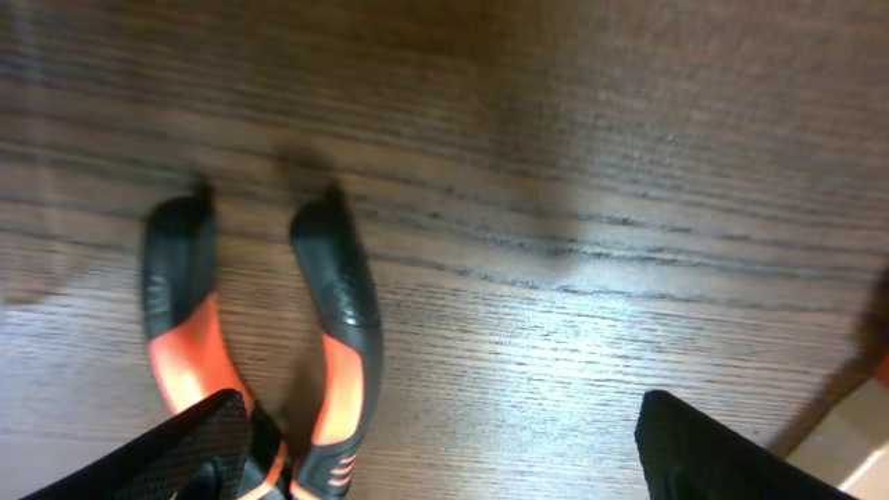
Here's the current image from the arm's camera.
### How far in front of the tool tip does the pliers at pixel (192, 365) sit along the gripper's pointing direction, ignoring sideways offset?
For the fingertips to be even with the pliers at pixel (192, 365), the arm must advance 0.01 m.

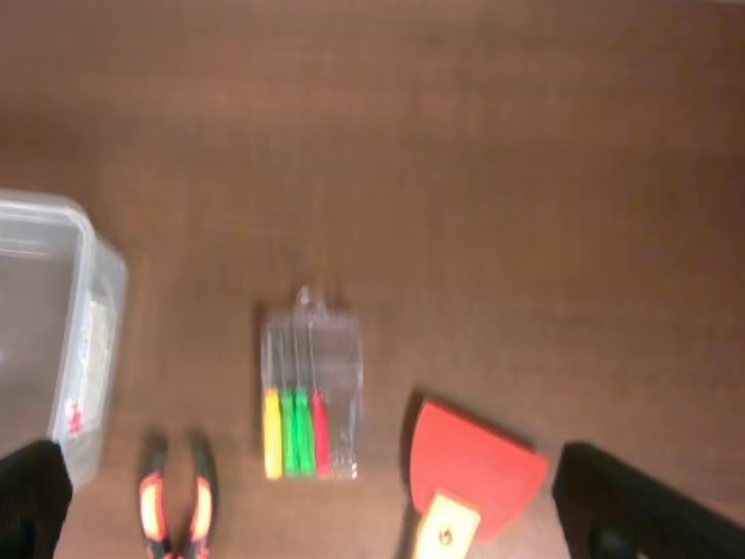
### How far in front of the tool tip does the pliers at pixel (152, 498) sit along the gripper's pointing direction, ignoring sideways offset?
For the fingertips to be even with the pliers at pixel (152, 498), the arm must advance 0.18 m.

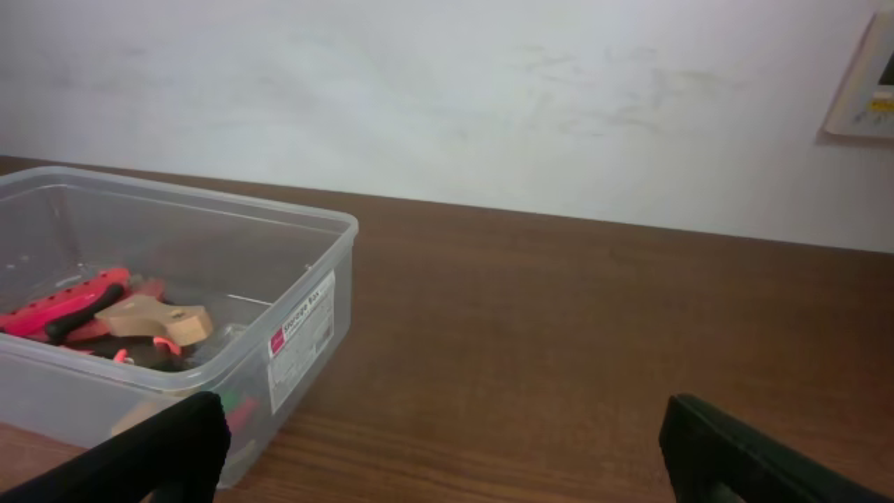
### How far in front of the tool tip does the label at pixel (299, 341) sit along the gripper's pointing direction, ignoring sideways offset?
For the fingertips to be even with the label at pixel (299, 341), the arm must advance 0.16 m.

